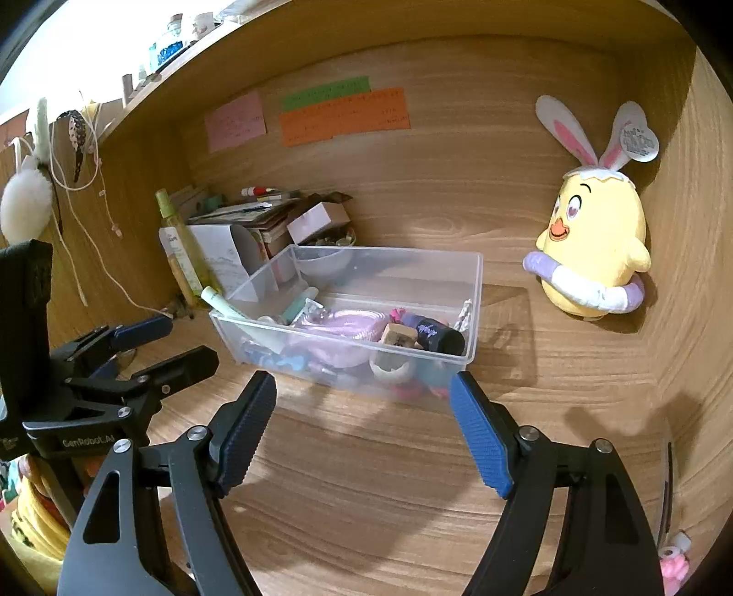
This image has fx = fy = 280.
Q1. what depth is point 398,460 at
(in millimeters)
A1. 197 mm

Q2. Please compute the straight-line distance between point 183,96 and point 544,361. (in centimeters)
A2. 60 cm

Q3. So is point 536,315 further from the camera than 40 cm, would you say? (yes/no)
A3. No

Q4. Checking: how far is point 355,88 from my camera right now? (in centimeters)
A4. 32 cm

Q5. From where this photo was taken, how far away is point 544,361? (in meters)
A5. 0.24 m

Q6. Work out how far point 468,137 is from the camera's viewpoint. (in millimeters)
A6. 315 mm

